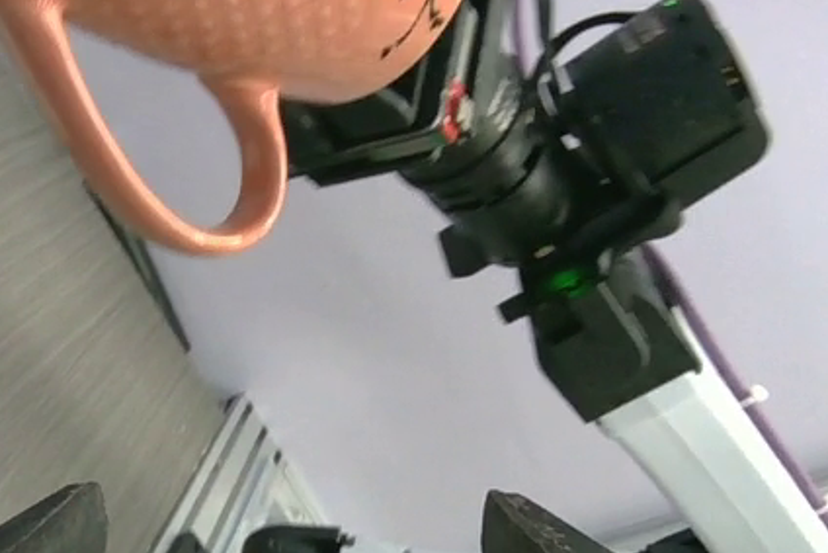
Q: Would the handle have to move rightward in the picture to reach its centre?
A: Yes.
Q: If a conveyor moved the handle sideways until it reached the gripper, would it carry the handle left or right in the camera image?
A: Right.
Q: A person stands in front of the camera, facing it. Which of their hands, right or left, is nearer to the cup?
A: Right.
